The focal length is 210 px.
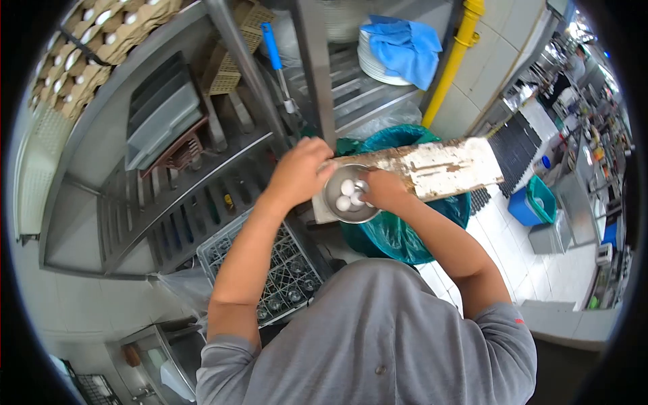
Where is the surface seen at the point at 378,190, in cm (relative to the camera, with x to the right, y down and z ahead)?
(12.8, -1.8, 46.2)

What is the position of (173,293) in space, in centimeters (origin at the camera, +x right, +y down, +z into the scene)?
(-94.2, 60.1, 95.2)

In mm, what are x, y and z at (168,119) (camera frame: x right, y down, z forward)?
(-379, -194, 380)

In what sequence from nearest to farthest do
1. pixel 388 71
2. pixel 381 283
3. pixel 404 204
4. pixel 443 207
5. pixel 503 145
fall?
pixel 381 283 → pixel 404 204 → pixel 388 71 → pixel 443 207 → pixel 503 145

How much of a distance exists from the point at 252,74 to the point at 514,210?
7.259 feet

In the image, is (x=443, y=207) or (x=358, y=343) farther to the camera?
(x=443, y=207)

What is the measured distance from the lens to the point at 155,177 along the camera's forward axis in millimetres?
603

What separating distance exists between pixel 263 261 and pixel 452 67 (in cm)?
78.0

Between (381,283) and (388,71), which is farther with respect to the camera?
(388,71)

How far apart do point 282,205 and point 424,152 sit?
1.770ft

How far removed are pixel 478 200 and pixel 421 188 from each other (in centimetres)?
133.9

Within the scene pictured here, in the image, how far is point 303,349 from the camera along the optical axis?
20.8 centimetres

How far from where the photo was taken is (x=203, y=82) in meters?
0.583

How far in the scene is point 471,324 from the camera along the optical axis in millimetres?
190

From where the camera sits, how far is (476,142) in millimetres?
625

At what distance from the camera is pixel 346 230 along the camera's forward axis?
0.764 metres

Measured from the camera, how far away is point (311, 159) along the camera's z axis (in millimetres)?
364

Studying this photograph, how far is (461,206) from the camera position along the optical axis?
24.44 inches

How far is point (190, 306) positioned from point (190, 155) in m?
1.037

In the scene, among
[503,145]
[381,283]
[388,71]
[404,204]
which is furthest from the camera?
[503,145]

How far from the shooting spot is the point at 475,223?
55.19 inches

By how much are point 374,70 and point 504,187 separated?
1.865 m

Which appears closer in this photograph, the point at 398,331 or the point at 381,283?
the point at 398,331
